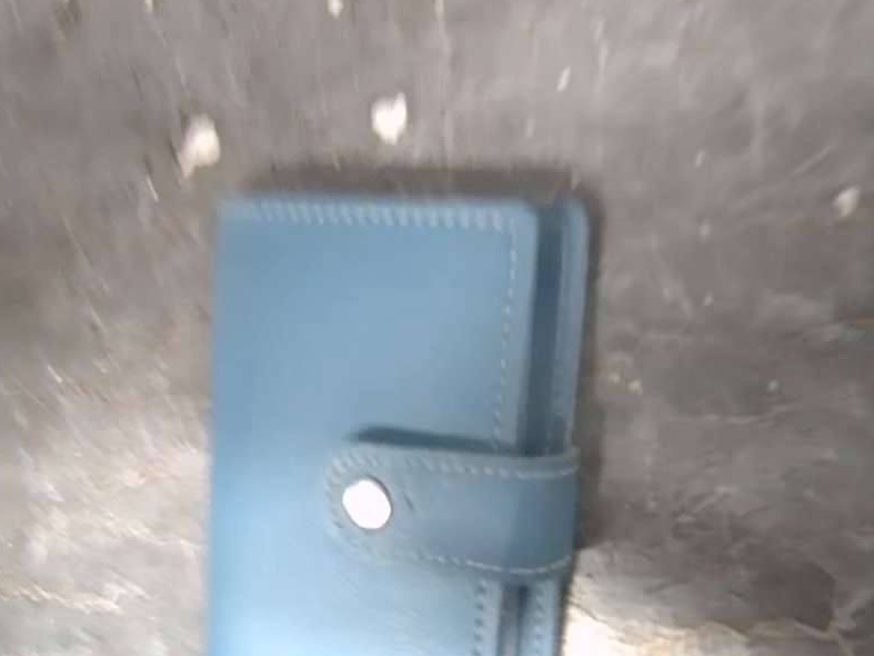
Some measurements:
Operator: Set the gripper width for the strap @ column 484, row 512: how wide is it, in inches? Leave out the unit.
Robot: 0.9
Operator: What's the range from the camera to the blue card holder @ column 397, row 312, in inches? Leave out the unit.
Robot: 5.6
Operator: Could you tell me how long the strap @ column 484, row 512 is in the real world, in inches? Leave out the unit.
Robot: 1.9
